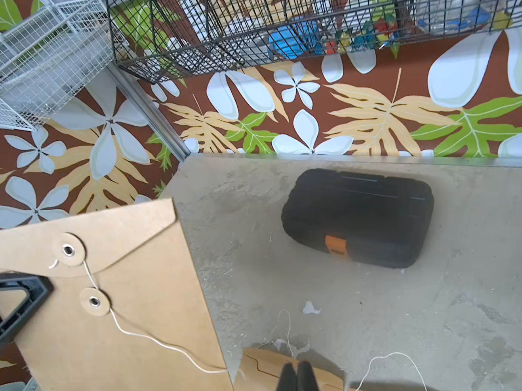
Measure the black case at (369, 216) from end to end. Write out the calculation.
True span ≈ 24.8 cm
Endpoints: (286, 201), (428, 228)
Span in the image = √((428 − 286)² + (228 − 201)²) = 145 px
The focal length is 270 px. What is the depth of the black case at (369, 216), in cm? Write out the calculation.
Depth = focal length × true span / span in the image = 270 × 24.8 / 145 = 46.2 cm
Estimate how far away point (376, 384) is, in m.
0.37
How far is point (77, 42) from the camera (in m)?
0.50
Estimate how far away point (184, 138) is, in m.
0.86
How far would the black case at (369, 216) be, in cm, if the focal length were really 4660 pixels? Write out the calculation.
Depth = focal length × true span / span in the image = 4660 × 24.8 / 145 = 797.0 cm
